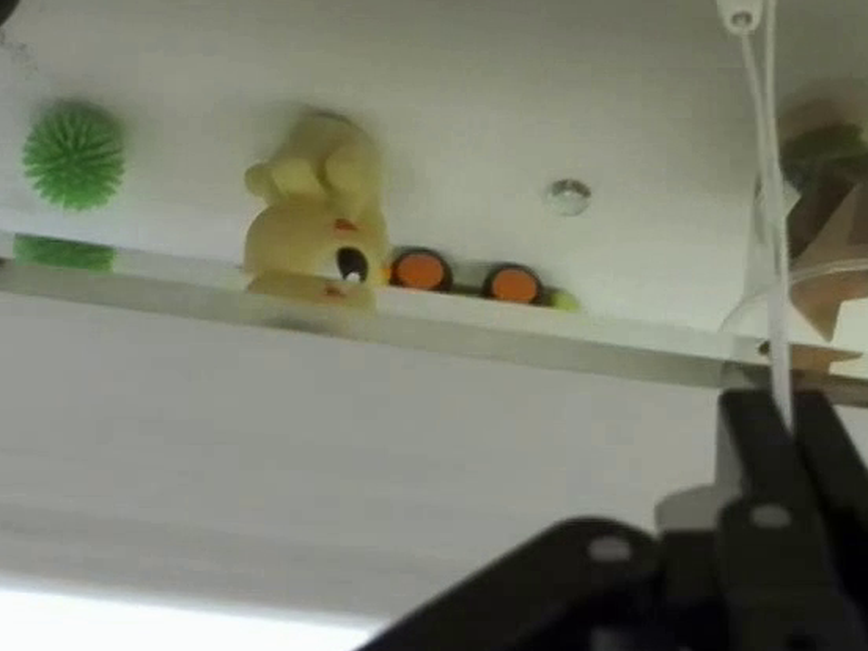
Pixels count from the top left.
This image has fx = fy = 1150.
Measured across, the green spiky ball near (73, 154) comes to 3.9 cm.
